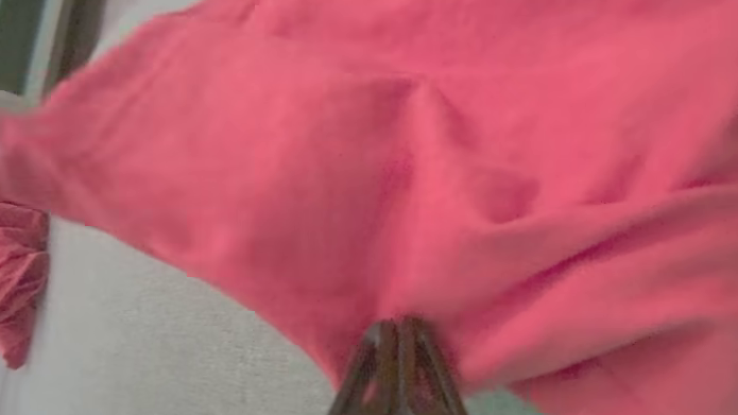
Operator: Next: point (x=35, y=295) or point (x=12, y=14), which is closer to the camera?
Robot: Point (x=35, y=295)
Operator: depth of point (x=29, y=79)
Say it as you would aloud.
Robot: One hundred ninety-nine centimetres
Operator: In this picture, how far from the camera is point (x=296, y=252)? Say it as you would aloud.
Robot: Twelve centimetres
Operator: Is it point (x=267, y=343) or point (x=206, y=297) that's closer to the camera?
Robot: Point (x=267, y=343)
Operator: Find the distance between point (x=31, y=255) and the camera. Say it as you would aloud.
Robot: Forty-nine centimetres
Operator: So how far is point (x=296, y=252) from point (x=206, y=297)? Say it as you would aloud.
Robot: Fourteen centimetres
